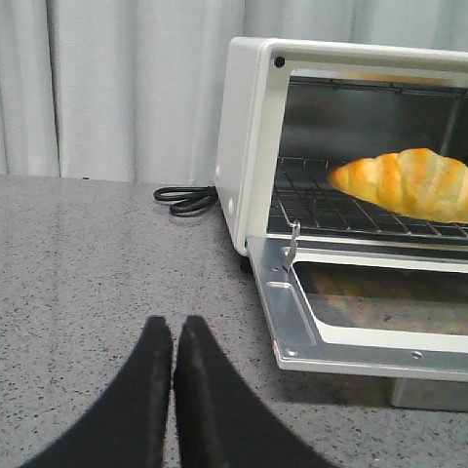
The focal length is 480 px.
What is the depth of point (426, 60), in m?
0.361
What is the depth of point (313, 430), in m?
0.273
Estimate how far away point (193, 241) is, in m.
0.508
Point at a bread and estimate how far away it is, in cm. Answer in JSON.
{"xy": [415, 182], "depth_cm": 37.0}
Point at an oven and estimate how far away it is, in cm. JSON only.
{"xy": [372, 292], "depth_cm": 42.6}
